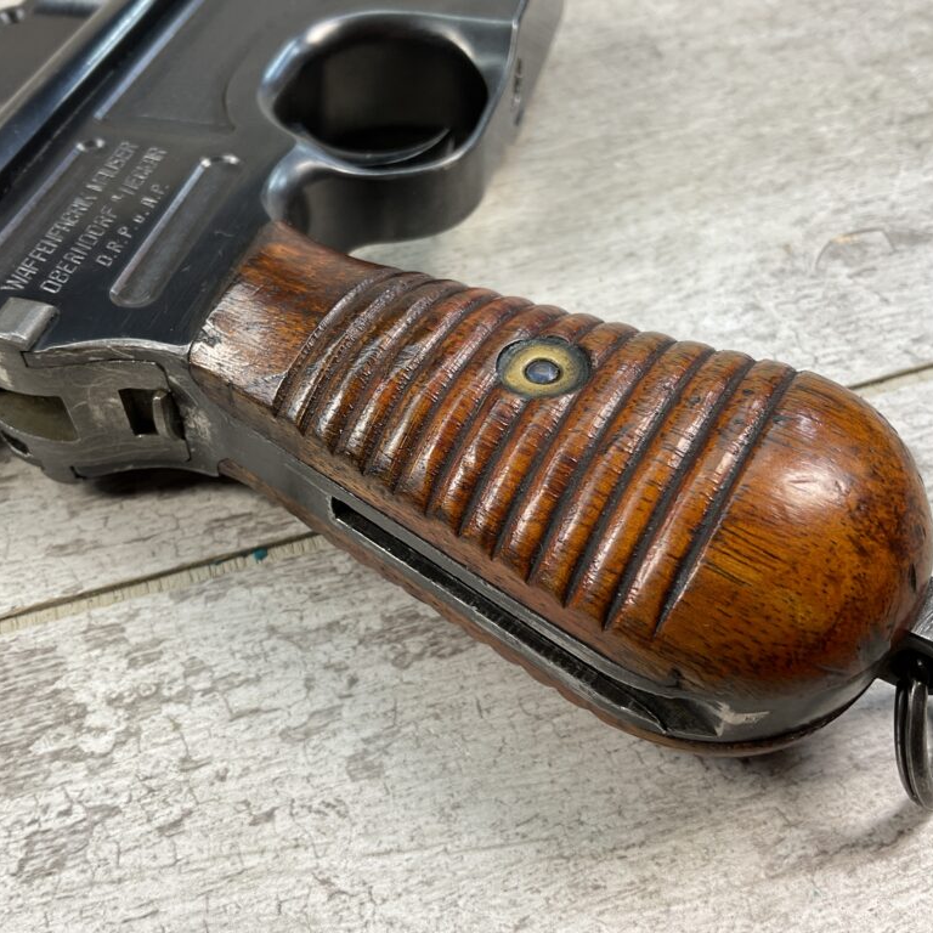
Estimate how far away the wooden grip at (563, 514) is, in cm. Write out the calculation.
Edges: (190, 367), (932, 575)
True size ≈ 9.6 cm
Apparent size = √((932 − 190)² + (575 − 367)²) = 771 px
Focal length ≈ 1040 px
Distance = focal length × true size / apparent size = 1040 × 9.6 / 771 = 12.9 cm
